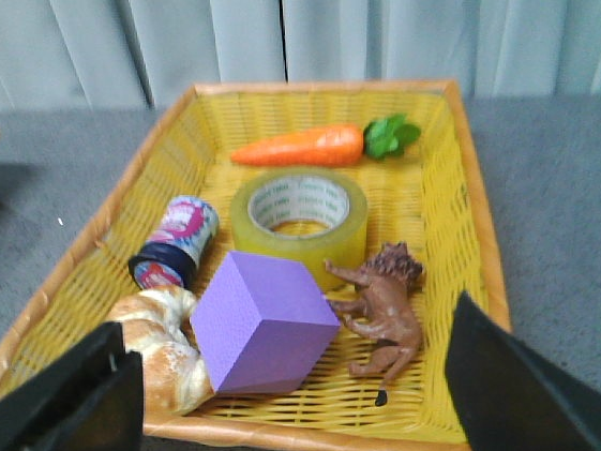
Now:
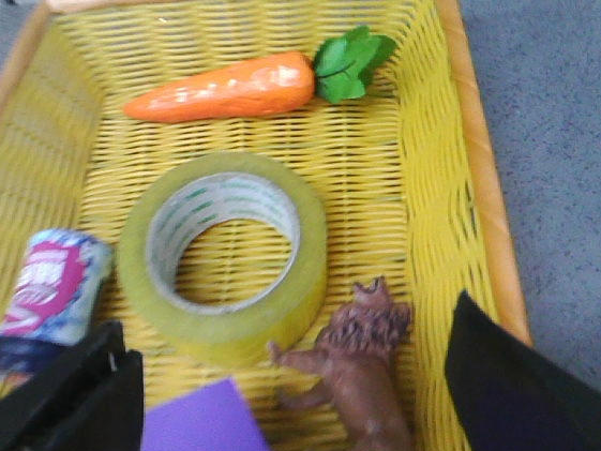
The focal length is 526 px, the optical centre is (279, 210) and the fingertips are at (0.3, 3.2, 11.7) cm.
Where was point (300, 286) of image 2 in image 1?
[348, 230]
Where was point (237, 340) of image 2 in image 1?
[305, 252]
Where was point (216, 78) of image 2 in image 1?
[297, 137]
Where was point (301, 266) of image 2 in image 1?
[350, 221]
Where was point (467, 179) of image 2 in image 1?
[463, 182]
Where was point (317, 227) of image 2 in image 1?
[361, 205]
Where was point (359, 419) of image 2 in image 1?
[384, 305]
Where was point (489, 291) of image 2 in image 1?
[474, 233]
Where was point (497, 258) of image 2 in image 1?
[480, 214]
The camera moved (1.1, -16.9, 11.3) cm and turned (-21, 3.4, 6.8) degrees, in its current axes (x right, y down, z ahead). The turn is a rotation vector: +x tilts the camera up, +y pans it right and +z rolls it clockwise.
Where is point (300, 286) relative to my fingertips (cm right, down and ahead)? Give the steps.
Match in image 1: (348, 230)
Lens distortion: small
Without the rotation = (348, 230) rotated by (21, -3.4, -6.8) degrees = (309, 24)
Parallax in y = 24 - 286 = -262 px
Pixels from centre = 24 - 210 = -186 px
Depth = (focal length · move down - pixels from centre · move ahead) / parallax = (526 · (-16.9) - (-186) · 11.3) / (-262) = (-8889.4 - (-2101.8)) / (-262) = -6787.6 / (-262) = 25.9 cm
Right of the camera = (x - centre x) · depth / focal length = (300 - 279) · 25.9 / 526 = 1.0 cm
Down from the camera = (y - centre y) · depth / focal length = (286 - 210) · 25.9 / 526 = 3.7 cm
From the fingertips = (right, down, depth) - fingertips = (1.0, 3.7, 25.9) - (0.3, 3.2, 11.7) = (0.7, 0.5, 14.2) cm
If I closed now, would that point be between the fingertips? no
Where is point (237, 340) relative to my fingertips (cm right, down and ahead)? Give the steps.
Match in image 1: (305, 252)
Lens distortion: small
Without the rotation = (305, 252) rotated by (21, -3.4, -6.8) degrees = (267, 54)
Parallax in y = 54 - 340 = -286 px
Pixels from centre = 54 - 210 = -156 px
Depth = (focal length · move down - pixels from centre · move ahead) / parallax = (526 · (-16.9) - (-156) · 11.3) / (-286) = (-8889.4 - (-1762.8)) / (-286) = -7126.6 / (-286) = 24.9 cm
Right of the camera = (x - centre x) · depth / focal length = (237 - 279) · 24.9 / 526 = -2.0 cm
Down from the camera = (y - centre y) · depth / focal length = (340 - 210) · 24.9 / 526 = 6.2 cm
From the fingertips = (right, down, depth) - fingertips = (-2.0, 6.2, 24.9) - (0.3, 3.2, 11.7) = (-2.3, 3.0, 13.2) cm
If I closed now, would that point be between the fingertips? no
